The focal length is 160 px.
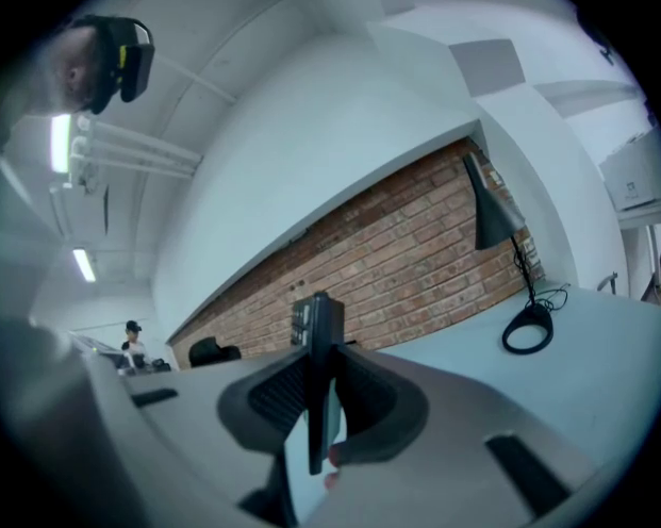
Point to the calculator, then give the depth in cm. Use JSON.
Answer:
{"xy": [318, 325], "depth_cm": 9.5}

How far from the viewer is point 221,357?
85.4cm

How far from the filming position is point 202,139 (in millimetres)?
1201

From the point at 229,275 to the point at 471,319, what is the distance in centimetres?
124.2

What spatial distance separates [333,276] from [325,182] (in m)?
0.410

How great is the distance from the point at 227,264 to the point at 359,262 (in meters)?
0.800

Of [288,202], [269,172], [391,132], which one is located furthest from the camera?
[269,172]

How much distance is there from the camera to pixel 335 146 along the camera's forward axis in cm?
57.9

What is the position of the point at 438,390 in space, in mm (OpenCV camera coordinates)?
(43, 50, 46)

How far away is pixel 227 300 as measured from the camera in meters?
1.136

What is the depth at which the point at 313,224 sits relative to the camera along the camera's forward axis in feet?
2.556

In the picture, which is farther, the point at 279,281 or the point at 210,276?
the point at 210,276

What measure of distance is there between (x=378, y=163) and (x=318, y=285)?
1.924 ft

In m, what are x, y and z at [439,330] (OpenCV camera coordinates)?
(0.436, 0.266, 0.540)

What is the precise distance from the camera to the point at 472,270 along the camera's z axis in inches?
19.27

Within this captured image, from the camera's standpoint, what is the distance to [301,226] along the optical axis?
2.311 ft

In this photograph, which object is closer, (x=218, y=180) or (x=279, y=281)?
(x=279, y=281)

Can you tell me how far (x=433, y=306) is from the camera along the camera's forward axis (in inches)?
21.80

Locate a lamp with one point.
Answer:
(499, 223)
